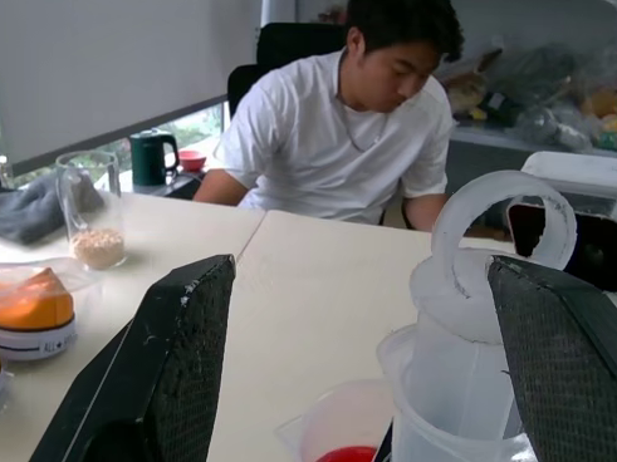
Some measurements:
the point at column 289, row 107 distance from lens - 98.0 cm
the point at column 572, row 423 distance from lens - 6.9 cm
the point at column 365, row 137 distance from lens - 102.3 cm
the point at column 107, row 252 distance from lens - 56.4 cm
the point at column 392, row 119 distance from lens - 101.4 cm
